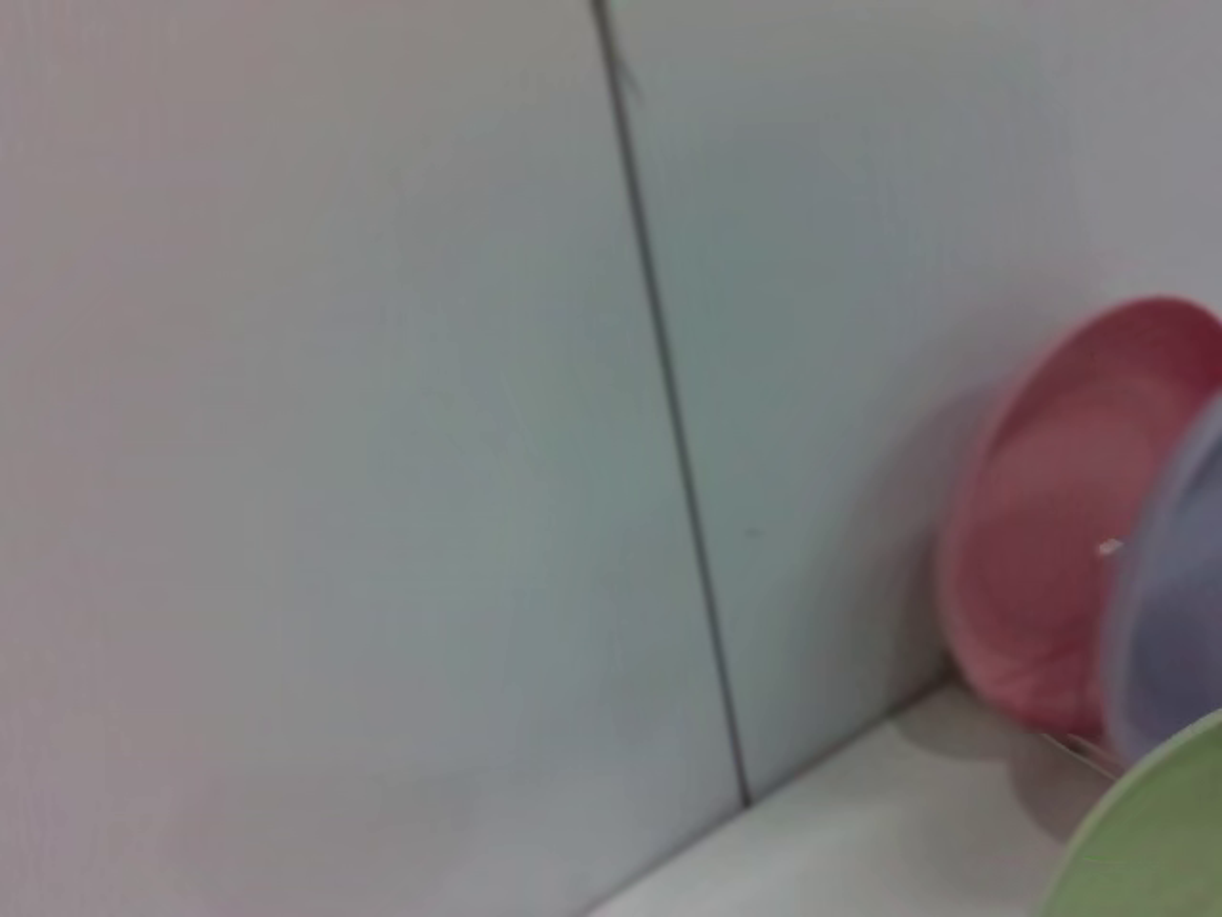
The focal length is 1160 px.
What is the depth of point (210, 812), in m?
0.396
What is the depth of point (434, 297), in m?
0.369
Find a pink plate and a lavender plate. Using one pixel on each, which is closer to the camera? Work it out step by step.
Pink plate: at (1070, 518), depth ~ 53.2 cm
Lavender plate: at (1169, 595), depth ~ 44.0 cm
Compare the depths: 44.0 < 53.2
Answer: lavender plate
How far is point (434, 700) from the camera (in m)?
0.429
